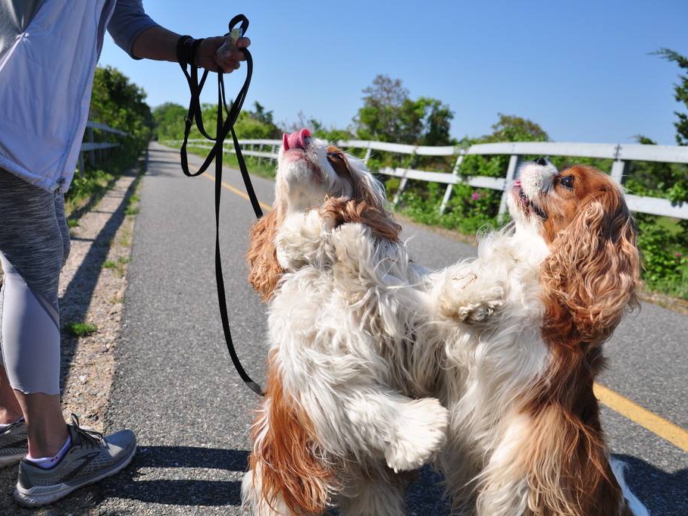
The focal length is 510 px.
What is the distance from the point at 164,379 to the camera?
2.89 metres

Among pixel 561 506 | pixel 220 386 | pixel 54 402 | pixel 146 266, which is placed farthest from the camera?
pixel 146 266

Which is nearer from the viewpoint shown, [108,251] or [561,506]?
[561,506]

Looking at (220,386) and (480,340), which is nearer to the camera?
(480,340)

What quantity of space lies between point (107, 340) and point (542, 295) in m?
2.71

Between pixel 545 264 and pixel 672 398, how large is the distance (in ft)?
6.02

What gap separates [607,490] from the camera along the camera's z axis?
171cm

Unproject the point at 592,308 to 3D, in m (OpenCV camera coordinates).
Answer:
(0.85, 0.17, 1.70)

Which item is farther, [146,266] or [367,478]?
[146,266]

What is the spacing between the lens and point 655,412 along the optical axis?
9.24 feet

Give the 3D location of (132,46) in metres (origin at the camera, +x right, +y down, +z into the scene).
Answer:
(-0.99, -0.99, 2.41)

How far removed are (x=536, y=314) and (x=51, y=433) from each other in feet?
6.22

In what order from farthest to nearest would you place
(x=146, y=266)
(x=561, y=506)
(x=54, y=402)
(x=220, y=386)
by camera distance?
(x=146, y=266) → (x=220, y=386) → (x=54, y=402) → (x=561, y=506)

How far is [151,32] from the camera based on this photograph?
7.71ft

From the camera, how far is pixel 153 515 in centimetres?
189

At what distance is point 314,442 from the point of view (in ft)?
5.90

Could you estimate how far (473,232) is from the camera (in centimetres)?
762

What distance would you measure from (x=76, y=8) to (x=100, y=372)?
1.91 meters

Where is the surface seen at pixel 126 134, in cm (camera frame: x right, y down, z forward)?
(-948, -539, 2244)

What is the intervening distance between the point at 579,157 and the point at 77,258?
5.95 m

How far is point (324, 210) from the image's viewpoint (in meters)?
2.01

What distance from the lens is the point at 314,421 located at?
5.77ft

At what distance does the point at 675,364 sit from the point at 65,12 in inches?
156
